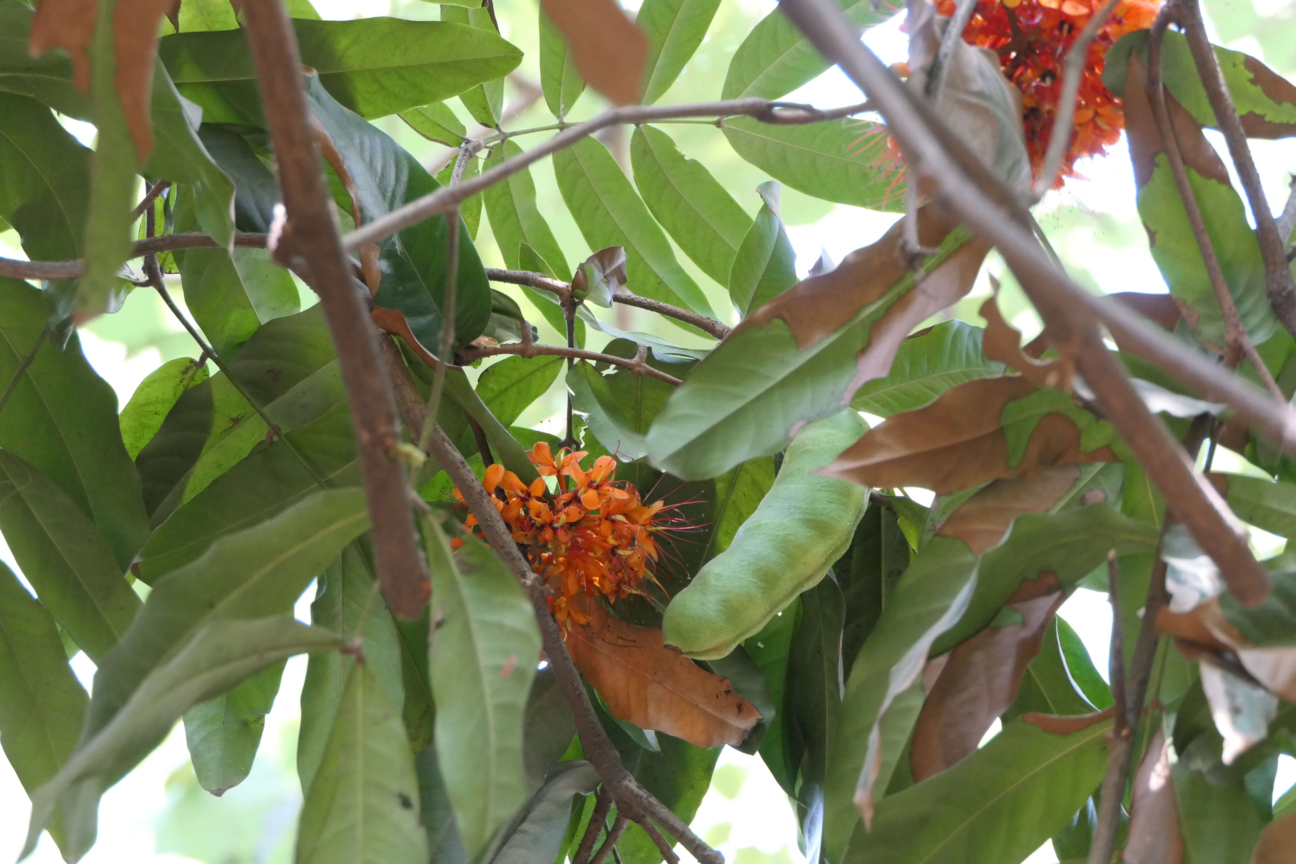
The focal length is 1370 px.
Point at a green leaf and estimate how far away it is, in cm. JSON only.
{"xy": [342, 64], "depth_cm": 78.0}
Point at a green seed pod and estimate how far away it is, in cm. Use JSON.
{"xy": [774, 548], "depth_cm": 69.7}
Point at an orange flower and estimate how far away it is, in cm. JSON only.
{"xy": [577, 527], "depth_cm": 76.4}
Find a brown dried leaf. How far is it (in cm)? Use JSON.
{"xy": [959, 443], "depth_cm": 62.0}
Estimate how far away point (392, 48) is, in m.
0.78
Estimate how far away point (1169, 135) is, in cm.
65.6
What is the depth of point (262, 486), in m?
0.75
